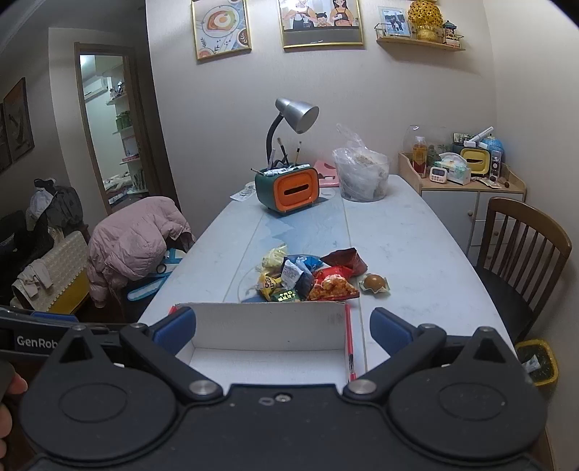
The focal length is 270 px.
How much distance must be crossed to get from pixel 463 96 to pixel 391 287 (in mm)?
1194

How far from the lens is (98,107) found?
2605 millimetres

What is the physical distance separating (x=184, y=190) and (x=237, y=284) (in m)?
1.10

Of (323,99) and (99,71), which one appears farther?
(99,71)

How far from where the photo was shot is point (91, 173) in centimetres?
182.6

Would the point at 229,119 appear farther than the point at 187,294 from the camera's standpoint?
Yes

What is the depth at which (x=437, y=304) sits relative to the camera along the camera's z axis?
0.48 meters

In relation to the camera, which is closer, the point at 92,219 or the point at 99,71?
the point at 92,219

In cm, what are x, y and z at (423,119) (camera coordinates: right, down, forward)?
(70.0, -64.0, 111.8)

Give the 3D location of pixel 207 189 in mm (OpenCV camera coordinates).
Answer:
(-448, -335, 1497)

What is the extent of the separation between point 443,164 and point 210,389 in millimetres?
1265

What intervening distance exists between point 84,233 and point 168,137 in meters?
1.11

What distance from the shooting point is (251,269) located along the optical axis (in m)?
0.68

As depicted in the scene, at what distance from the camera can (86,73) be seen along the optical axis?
227.5 cm

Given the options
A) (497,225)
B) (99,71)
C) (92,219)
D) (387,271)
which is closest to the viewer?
(387,271)

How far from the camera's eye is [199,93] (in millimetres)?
1213

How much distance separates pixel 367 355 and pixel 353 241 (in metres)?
0.39

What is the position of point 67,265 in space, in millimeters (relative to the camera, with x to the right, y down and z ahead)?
(-1571, 130, 1484)

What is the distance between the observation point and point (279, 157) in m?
1.35

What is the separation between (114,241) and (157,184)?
1969mm

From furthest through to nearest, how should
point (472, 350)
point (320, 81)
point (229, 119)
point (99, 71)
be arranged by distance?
1. point (99, 71)
2. point (229, 119)
3. point (320, 81)
4. point (472, 350)

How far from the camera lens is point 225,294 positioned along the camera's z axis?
609mm

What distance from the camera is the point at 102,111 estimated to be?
263.2cm
